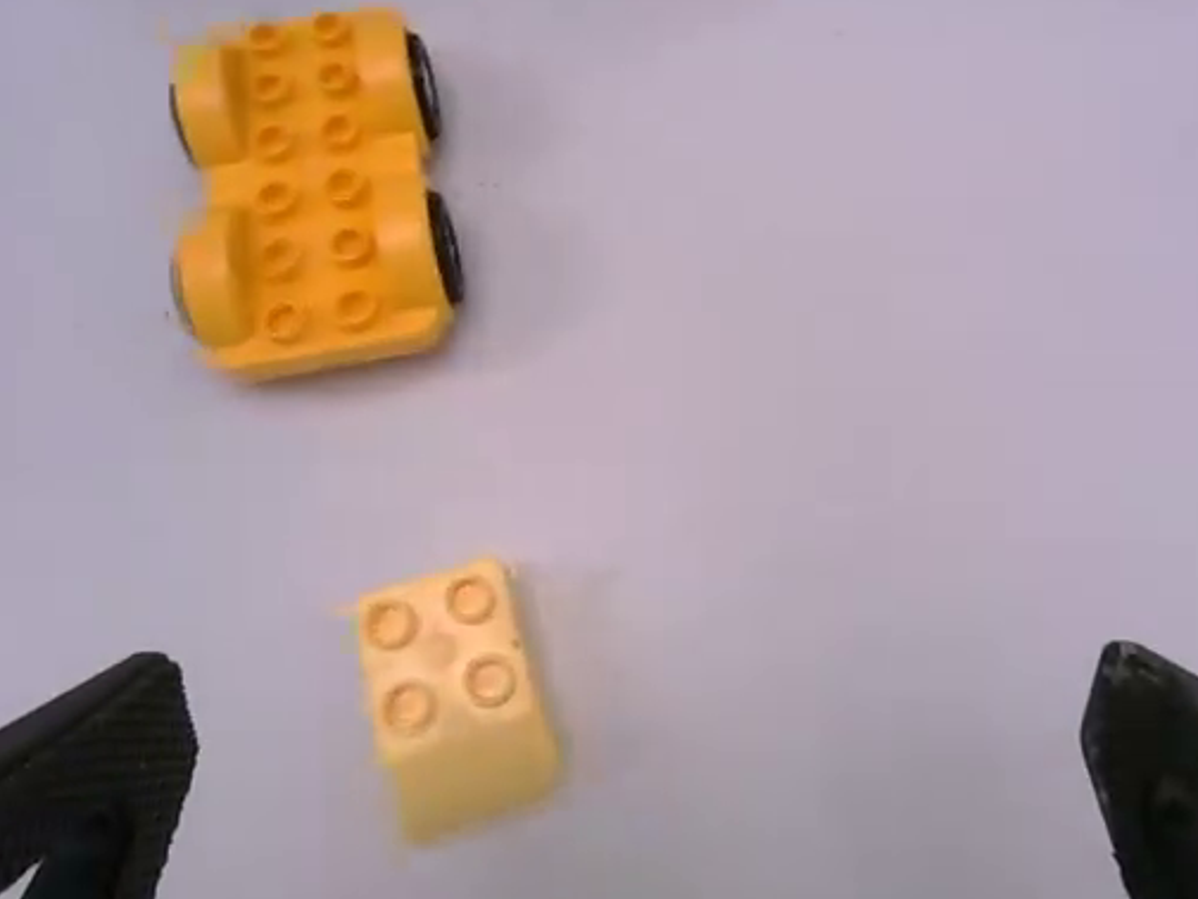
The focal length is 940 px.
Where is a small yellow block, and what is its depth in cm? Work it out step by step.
Pixel: (469, 752)
Endpoints: (418, 580), (487, 816)
Size in pixels = √((487 − 418)² + (816 − 580)²) = 246 px
Actual size ≈ 4.7 cm
Depth = focal length × actual size / size in pixels = 940 × 4.7 / 246 = 18.0 cm
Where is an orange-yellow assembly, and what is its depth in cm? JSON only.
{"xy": [317, 260], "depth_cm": 21.2}
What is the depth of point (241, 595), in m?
0.206
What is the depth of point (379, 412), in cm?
22.2
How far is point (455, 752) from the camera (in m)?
0.170
